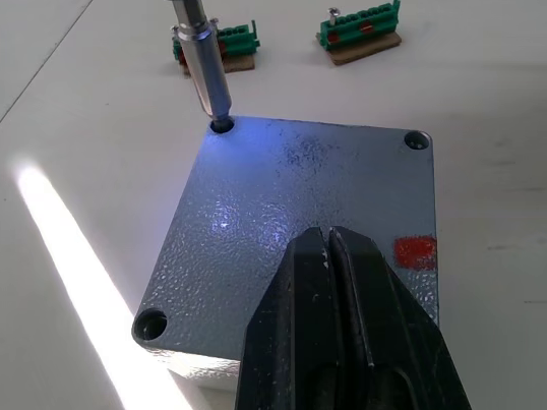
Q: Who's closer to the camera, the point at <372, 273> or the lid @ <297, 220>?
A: the point at <372, 273>
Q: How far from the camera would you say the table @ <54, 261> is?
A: about 169mm
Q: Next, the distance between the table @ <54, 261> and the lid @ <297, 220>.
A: about 115mm
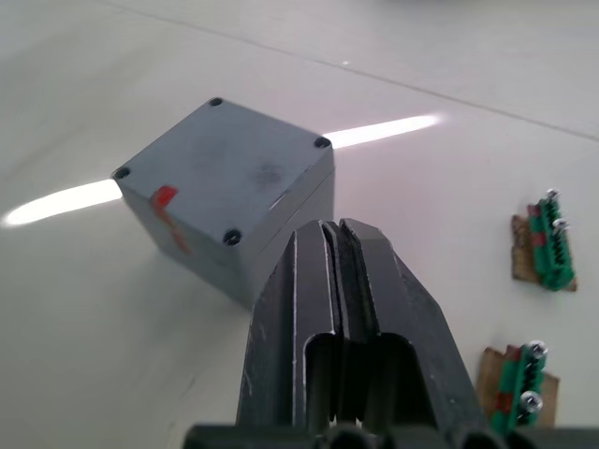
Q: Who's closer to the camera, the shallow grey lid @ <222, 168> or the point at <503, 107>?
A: the shallow grey lid @ <222, 168>
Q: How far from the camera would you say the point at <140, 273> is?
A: about 191mm
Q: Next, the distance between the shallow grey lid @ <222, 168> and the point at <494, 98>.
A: about 219mm
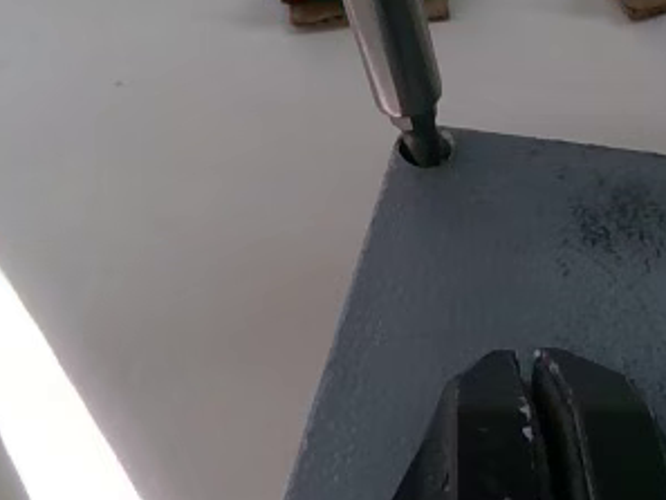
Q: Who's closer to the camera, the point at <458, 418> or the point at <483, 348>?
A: the point at <458, 418>
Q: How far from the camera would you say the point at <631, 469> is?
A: about 71mm
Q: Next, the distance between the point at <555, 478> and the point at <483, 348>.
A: about 31mm
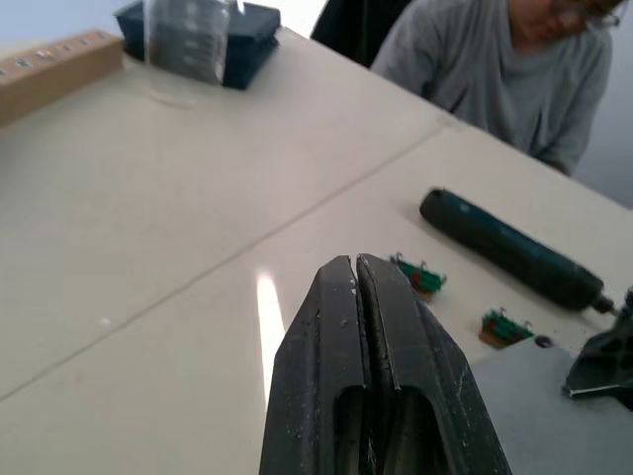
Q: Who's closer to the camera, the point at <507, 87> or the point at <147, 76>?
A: the point at <147, 76>
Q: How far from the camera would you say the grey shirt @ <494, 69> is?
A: about 815mm
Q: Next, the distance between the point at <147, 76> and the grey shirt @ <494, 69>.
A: about 698mm
